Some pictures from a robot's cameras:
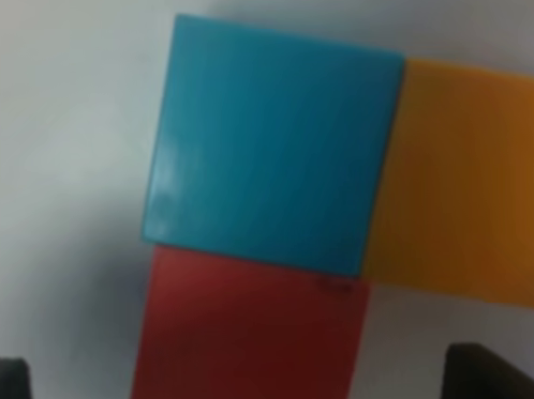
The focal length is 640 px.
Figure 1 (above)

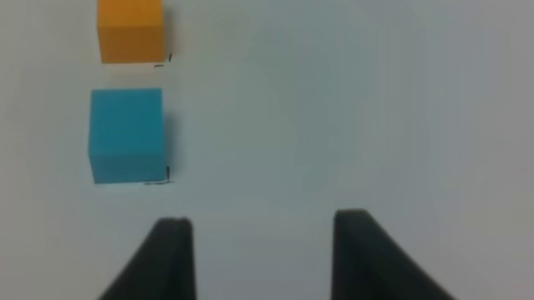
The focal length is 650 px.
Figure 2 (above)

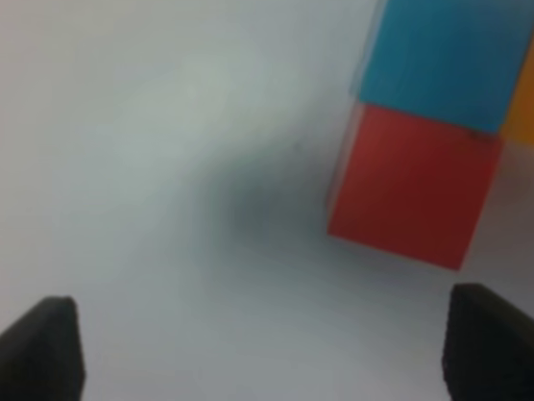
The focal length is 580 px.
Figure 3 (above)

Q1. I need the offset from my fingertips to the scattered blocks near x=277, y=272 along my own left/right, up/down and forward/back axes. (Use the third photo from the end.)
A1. That's 0.3 in right, 0.8 in up and 0.3 in forward.

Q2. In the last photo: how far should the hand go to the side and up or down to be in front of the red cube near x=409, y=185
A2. Approximately 1.8 in right and 0.3 in up.

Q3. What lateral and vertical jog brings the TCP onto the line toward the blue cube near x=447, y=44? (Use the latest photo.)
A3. Jog 2.2 in right and 1.8 in up.

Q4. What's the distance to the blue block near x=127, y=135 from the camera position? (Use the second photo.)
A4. The blue block near x=127, y=135 sits about 14.0 in away.

